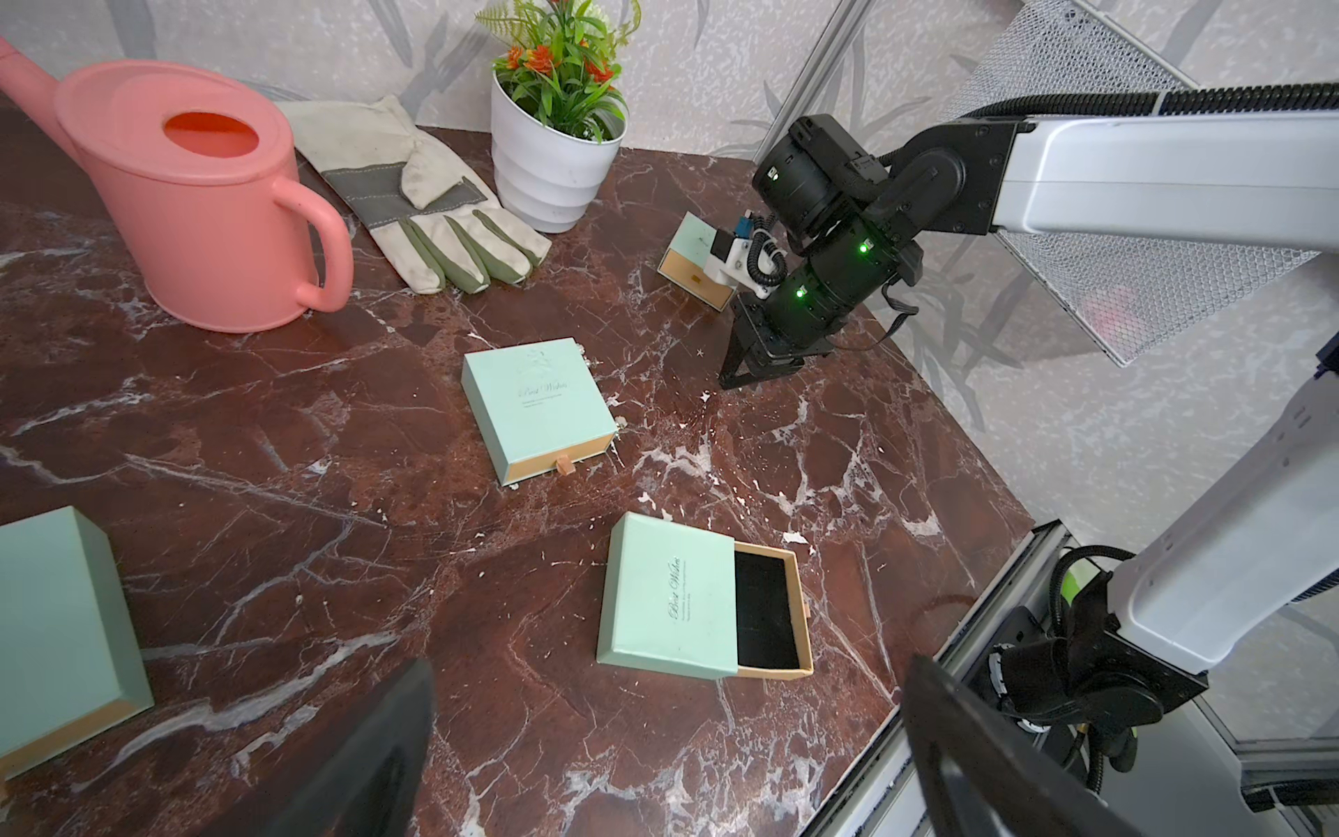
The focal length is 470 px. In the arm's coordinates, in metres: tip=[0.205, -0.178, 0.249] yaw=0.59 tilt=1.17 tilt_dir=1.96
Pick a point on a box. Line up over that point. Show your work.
Box: at (704, 600)
Spot straight below the gripper: (491, 762)
Error right in the picture ≈ 0.123 m
Error up in the picture ≈ 0.090 m
Picture right, in the arm's axes = (cos(yaw), sin(yaw)) = (cos(0.59), sin(0.59)) = (0.831, 0.556)
Picture up, in the arm's axes = (-sin(yaw), cos(yaw)) = (-0.556, 0.831)
Move = error right * picture right + error up * picture up = 0.123 * (0.831, 0.556) + 0.090 * (-0.556, 0.831) = (0.052, 0.143) m
Goal = tip + move = (0.205, -0.178) + (0.052, 0.143) = (0.257, -0.035) m
Length of the move = sqrt(0.052^2 + 0.143^2) = 0.152 m
Lined up before the move (within 0.02 m)? 0.152 >= 0.02, so no
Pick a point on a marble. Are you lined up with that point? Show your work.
Marble: at (276, 469)
Spot straight below the gripper: (491, 762)
Error right in the picture ≈ -0.163 m
Error up in the picture ≈ 0.141 m
Picture right, in the arm's axes = (cos(yaw), sin(yaw)) = (cos(0.59), sin(0.59)) = (0.831, 0.556)
Picture up, in the arm's axes = (-sin(yaw), cos(yaw)) = (-0.556, 0.831)
Move = error right * picture right + error up * picture up = -0.163 * (0.831, 0.556) + 0.141 * (-0.556, 0.831) = (-0.214, 0.027) m
Goal = tip + move = (0.205, -0.178) + (-0.214, 0.027) = (-0.009, -0.151) m
Length of the move = sqrt((-0.214)^2 + 0.027^2) = 0.216 m
Lined up (within 0.02 m)? 0.216 >= 0.02, so no
